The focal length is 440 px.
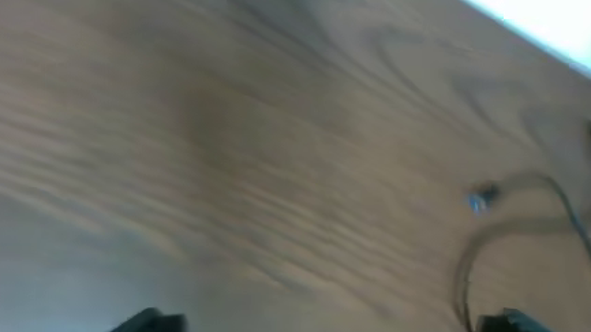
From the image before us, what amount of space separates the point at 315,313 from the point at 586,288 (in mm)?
321

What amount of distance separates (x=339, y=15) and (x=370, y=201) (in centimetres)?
17.9

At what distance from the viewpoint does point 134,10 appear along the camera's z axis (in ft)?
1.20

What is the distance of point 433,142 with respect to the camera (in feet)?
1.42

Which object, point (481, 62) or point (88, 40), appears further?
point (481, 62)

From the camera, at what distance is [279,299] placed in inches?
14.04

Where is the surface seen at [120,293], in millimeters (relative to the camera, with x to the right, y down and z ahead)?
(-124, 91, 323)

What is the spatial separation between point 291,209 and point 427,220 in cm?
13.6

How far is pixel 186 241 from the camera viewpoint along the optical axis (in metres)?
0.34

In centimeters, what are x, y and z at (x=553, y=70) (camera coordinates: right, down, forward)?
(30.8, -11.4, 50.7)

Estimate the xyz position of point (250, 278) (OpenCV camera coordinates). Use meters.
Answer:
(-0.035, 0.089, 0.353)

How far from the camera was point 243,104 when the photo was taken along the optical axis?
1.243 ft

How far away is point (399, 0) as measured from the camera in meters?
0.45

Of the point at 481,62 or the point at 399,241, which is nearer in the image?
the point at 399,241

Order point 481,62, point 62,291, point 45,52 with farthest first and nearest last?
point 481,62, point 45,52, point 62,291

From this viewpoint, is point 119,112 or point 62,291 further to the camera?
point 119,112

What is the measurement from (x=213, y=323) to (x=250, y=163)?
5.03 inches

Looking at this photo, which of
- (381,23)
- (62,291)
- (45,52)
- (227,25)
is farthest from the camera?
(381,23)

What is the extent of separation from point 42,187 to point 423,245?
0.31m

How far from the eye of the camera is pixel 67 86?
339mm

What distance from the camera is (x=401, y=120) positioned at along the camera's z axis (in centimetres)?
42.5

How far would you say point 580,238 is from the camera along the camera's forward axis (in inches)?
18.57

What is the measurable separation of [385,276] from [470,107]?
0.665 feet
